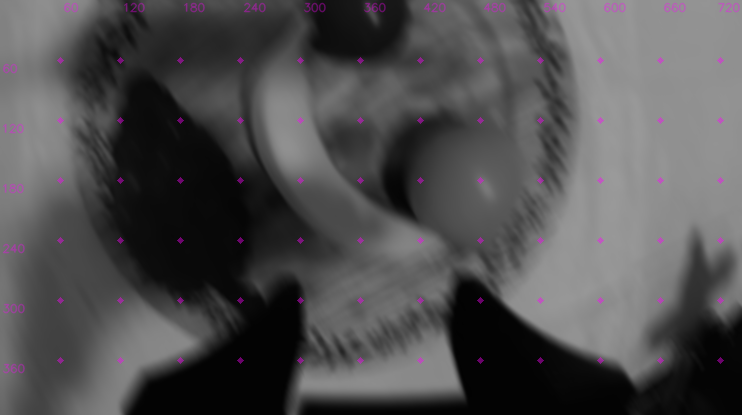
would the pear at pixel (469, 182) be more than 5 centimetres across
Yes
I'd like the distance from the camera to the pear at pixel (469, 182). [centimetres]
Approx. 20.9 centimetres
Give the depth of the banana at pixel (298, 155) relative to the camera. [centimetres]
Approx. 20.9 centimetres
